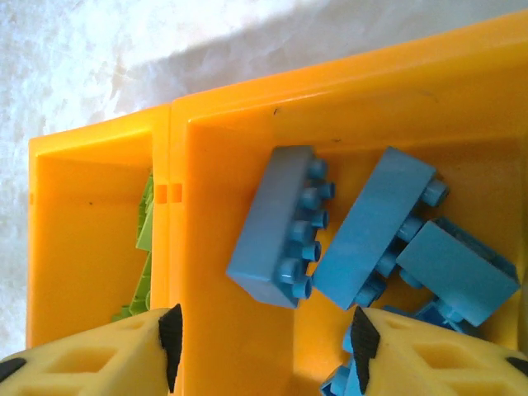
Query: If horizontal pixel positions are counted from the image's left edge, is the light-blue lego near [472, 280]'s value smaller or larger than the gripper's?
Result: larger
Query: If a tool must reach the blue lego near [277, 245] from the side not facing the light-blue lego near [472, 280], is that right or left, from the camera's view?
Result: left
